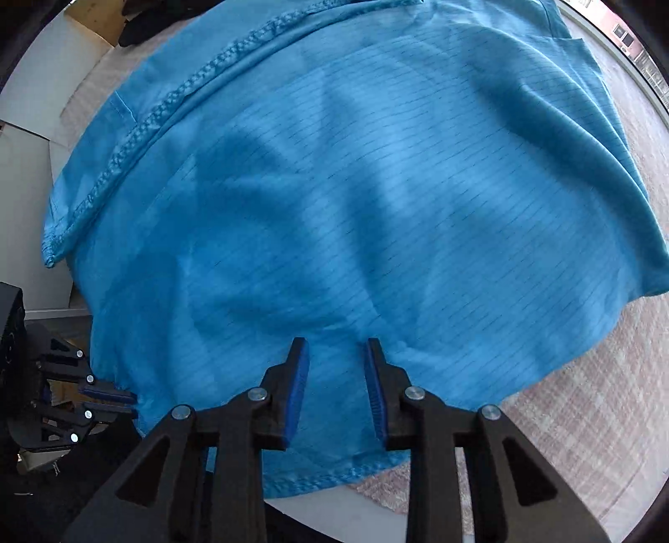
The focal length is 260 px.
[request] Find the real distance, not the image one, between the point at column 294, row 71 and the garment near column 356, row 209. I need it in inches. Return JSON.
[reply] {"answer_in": 3.5}
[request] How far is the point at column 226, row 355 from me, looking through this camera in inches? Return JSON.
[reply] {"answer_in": 4.6}
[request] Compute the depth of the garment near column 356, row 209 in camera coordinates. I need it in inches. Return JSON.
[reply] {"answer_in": 4.2}
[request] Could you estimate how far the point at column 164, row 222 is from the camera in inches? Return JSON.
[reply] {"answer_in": 4.6}
